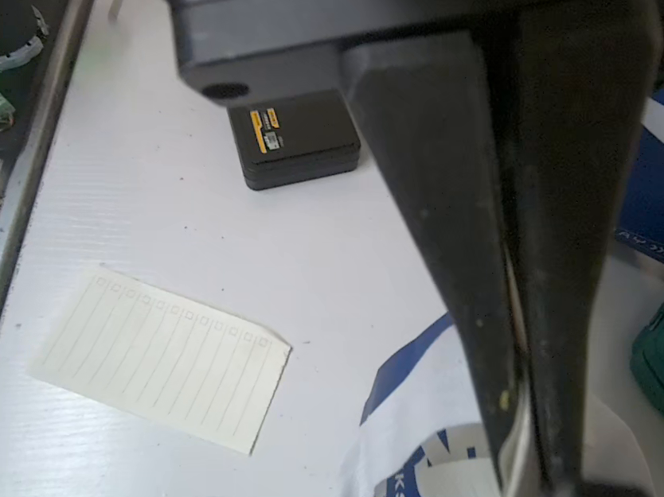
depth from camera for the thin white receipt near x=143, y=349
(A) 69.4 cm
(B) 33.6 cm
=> B
